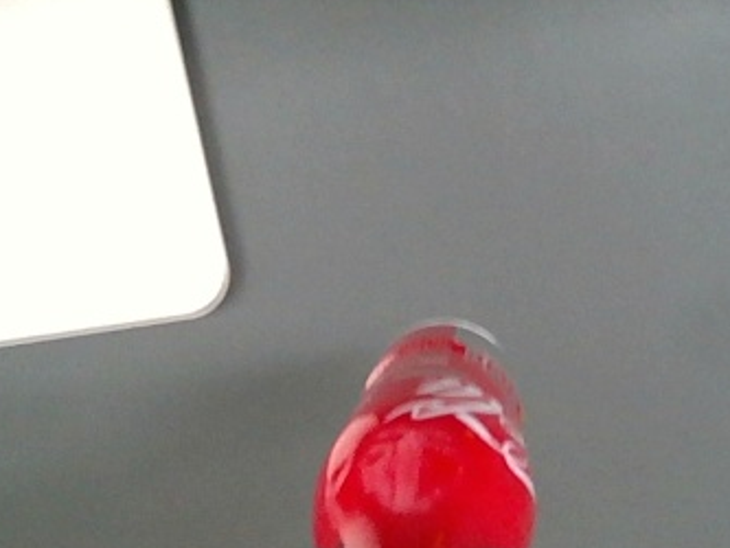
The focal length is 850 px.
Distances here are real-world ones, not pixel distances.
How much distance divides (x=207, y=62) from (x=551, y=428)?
13.36 inches

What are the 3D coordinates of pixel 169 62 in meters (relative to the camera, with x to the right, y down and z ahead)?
(-0.124, -0.136, 0.563)

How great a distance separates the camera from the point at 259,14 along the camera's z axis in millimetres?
552

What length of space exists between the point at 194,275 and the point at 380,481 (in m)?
0.437

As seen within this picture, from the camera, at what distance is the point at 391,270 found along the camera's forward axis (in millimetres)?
577

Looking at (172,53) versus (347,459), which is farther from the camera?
(172,53)

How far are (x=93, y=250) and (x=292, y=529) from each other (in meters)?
0.244

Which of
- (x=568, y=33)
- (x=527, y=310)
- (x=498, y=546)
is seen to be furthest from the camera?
(x=527, y=310)

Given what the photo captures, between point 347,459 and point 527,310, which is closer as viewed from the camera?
point 347,459

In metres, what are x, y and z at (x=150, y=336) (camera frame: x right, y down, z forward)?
(-0.149, 0.044, 0.605)

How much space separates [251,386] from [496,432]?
1.408 ft

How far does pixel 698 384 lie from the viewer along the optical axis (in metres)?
0.569

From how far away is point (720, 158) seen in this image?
53.7 cm

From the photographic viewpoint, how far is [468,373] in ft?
0.735

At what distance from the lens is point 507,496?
0.177m

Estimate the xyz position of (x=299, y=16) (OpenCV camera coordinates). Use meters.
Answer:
(-0.041, -0.163, 0.550)

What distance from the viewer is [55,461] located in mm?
632

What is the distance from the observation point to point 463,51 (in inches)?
21.36

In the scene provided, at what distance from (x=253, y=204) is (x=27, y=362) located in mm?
201

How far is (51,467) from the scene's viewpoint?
633 millimetres

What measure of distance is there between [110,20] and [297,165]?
14.8 cm

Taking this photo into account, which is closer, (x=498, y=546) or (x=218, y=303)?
(x=498, y=546)

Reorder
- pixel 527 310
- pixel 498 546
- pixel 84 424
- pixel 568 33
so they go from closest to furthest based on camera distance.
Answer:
1. pixel 498 546
2. pixel 568 33
3. pixel 527 310
4. pixel 84 424
